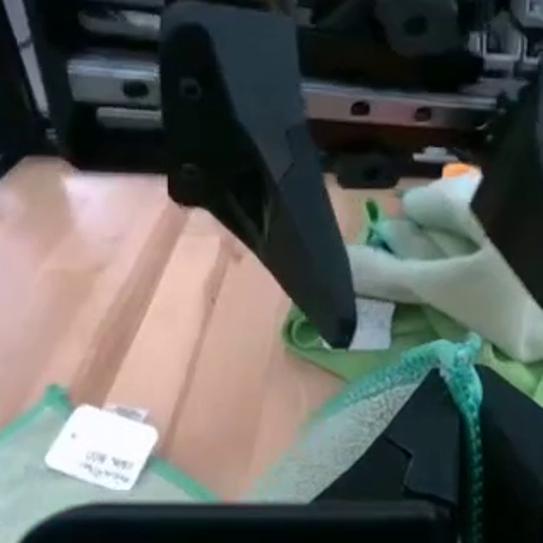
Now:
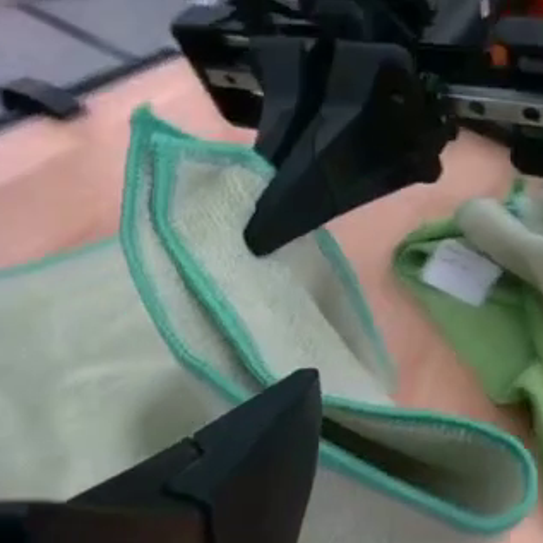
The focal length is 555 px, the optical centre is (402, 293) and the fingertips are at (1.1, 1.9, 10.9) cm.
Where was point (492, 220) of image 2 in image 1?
[362, 263]
